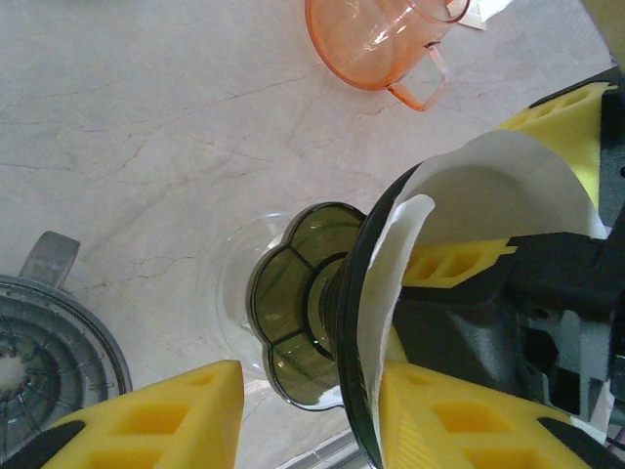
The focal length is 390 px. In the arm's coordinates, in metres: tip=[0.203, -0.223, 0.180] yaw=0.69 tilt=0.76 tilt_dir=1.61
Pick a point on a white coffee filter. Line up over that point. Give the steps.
White coffee filter: pixel (488, 186)
Spot straight below the gripper: (310, 381)
Offset right in the picture ≈ 0.059 m
Offset up in the picture ≈ 0.054 m
Picture right, in the arm's axes = (cos(yaw), sin(yaw)) = (cos(0.69), sin(0.69)) = (0.771, 0.637)
Picture up, in the arm's axes = (-sin(yaw), cos(yaw)) = (-0.637, 0.771)
Move = offset right × picture right + offset up × picture up = 0.059 × (0.771, 0.637) + 0.054 × (-0.637, 0.771) = (0.011, 0.079) m
Target = tip + move = (0.203, -0.223) + (0.011, 0.079) = (0.214, -0.144) m
Length of the move = √(0.011² + 0.079²) = 0.080 m
Lined up before moving (within 0.02 m)? 0.080 ≥ 0.02, so no
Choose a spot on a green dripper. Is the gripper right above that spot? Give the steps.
Green dripper: pixel (293, 313)
Spot straight below the gripper: (310, 381)
Offset right in the picture ≈ 0.028 m (as if seen from straight overhead; perspective puts the point's pixel left of the landing spot)
Offset up in the picture ≈ 0.012 m
Picture right, in the arm's axes = (cos(yaw), sin(yaw)) = (cos(0.69), sin(0.69)) = (0.771, 0.637)
Picture up, in the arm's axes = (-sin(yaw), cos(yaw)) = (-0.637, 0.771)
Move = offset right × picture right + offset up × picture up = 0.028 × (0.771, 0.637) + 0.012 × (-0.637, 0.771) = (0.014, 0.027) m
Target = tip + move = (0.203, -0.223) + (0.014, 0.027) = (0.217, -0.196) m
Length of the move = √(0.014² + 0.027²) = 0.030 m
Lined up (within 0.02 m)? 0.030 ≥ 0.02, so no
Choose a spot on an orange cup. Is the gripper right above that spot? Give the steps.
Orange cup: pixel (371, 39)
Spot straight below the gripper: (310, 381)
Offset right in the picture ≈ 0.149 m
Offset up in the picture ≈ 0.231 m
Picture right, in the arm's axes = (cos(yaw), sin(yaw)) = (cos(0.69), sin(0.69)) = (0.771, 0.637)
Picture up, in the arm's axes = (-sin(yaw), cos(yaw)) = (-0.637, 0.771)
Move = offset right × picture right + offset up × picture up = 0.149 × (0.771, 0.637) + 0.231 × (-0.637, 0.771) = (-0.032, 0.273) m
Target = tip + move = (0.203, -0.223) + (-0.032, 0.273) = (0.171, 0.050) m
Length of the move = √((-0.032)² + 0.273²) = 0.275 m
Lined up (within 0.02 m)? 0.275 ≥ 0.02, so no
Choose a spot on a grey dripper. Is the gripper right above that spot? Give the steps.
Grey dripper: pixel (49, 362)
Spot straight below the gripper: (310, 381)
Offset right in the picture ≈ -0.063 m
Offset up in the picture ≈ -0.015 m (as if seen from straight overhead; perspective puts the point's pixel above the landing spot)
Picture right, in the arm's axes = (cos(yaw), sin(yaw)) = (cos(0.69), sin(0.69)) = (0.771, 0.637)
Picture up, in the arm's axes = (-sin(yaw), cos(yaw)) = (-0.637, 0.771)
Move = offset right × picture right + offset up × picture up = -0.063 × (0.771, 0.637) + (-0.015) × (-0.637, 0.771) = (-0.039, -0.052) m
Target = tip + move = (0.203, -0.223) + (-0.039, -0.052) = (0.164, -0.275) m
Length of the move = √((-0.039)² + (-0.052)²) = 0.065 m
Lined up (within 0.02 m)? 0.065 ≥ 0.02, so no
